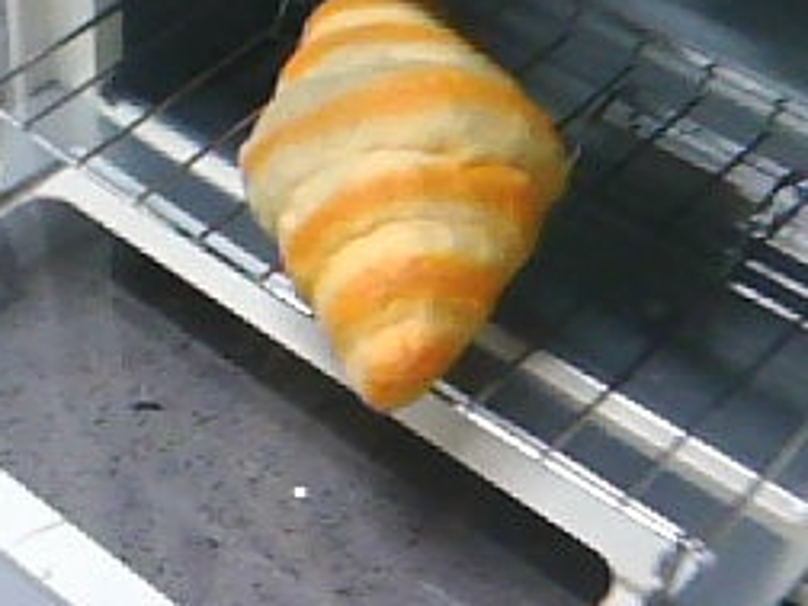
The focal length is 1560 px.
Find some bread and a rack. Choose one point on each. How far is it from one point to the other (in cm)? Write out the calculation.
Bread: at (405, 174), depth ≈ 38.5 cm
Rack: at (710, 303), depth ≈ 47.5 cm
Offset in the image plane ≈ 10.3 cm
Depth offset = 47.5 − 38.5 = 9.0 cm
Distance = √(offset in the image plane² + depth offset²) = √(10.3² + 9.0²) = 13.7 cm
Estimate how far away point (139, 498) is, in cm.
45.8
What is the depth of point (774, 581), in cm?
40.3
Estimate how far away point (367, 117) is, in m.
0.39
